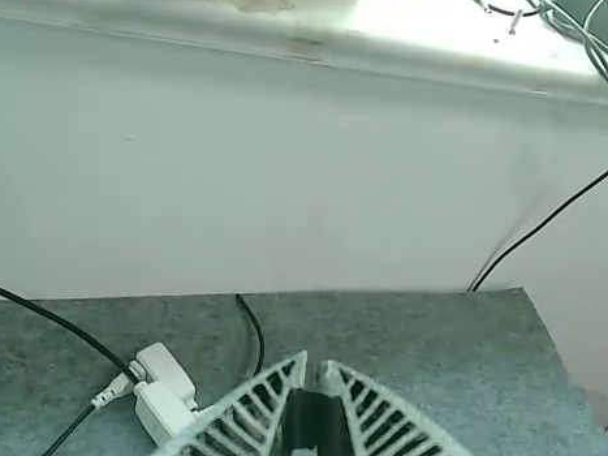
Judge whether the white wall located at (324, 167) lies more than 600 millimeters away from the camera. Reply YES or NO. NO
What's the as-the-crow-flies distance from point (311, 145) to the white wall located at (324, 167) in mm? About 25 millimeters
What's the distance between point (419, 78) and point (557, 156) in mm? About 182 millimeters
